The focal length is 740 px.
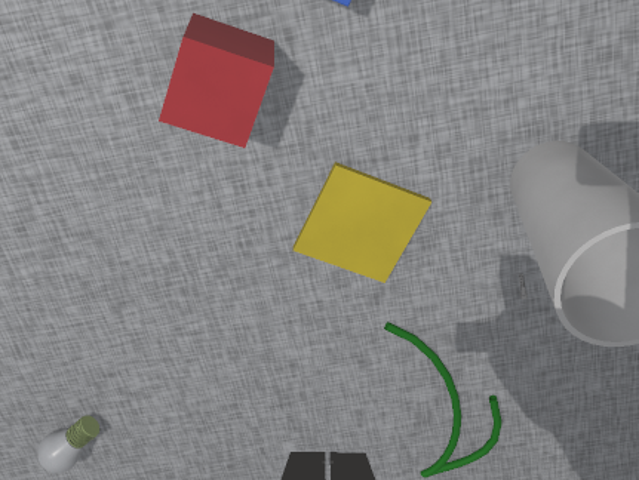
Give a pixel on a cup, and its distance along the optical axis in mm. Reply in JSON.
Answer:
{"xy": [620, 267], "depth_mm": 404}

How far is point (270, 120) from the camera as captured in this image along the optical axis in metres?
0.422

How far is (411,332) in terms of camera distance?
0.507 meters

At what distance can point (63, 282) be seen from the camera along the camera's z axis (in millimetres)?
473

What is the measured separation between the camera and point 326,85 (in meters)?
0.412

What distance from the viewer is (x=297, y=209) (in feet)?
1.486

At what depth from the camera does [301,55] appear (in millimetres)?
403

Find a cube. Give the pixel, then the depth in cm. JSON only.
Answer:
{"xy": [218, 80], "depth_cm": 36.0}

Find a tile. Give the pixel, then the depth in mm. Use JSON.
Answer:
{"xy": [361, 222], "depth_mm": 454}

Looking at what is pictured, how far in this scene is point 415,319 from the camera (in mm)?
501

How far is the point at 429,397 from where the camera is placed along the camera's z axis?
1.765ft

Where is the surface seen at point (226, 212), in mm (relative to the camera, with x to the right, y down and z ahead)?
(-57, -17, 452)

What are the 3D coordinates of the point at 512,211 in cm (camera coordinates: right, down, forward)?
(11.9, -1.8, 46.1)
